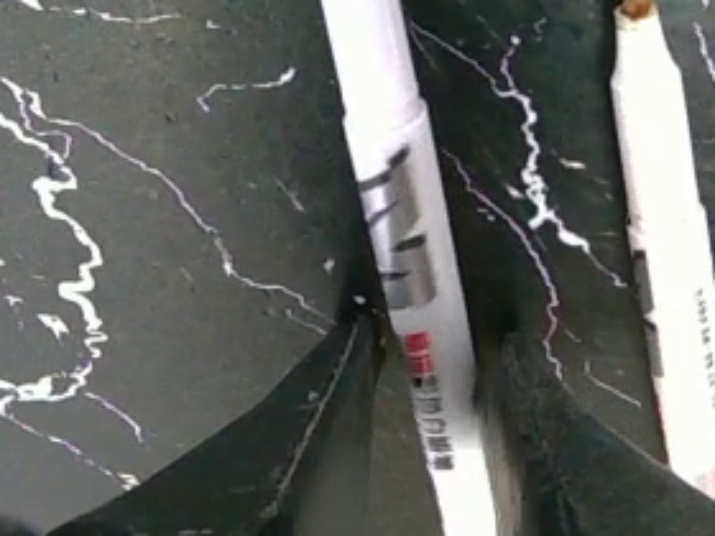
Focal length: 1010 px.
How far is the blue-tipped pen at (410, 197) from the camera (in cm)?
12.5
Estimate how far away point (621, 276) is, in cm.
14.0
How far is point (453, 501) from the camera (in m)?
0.156
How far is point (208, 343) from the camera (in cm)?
14.9
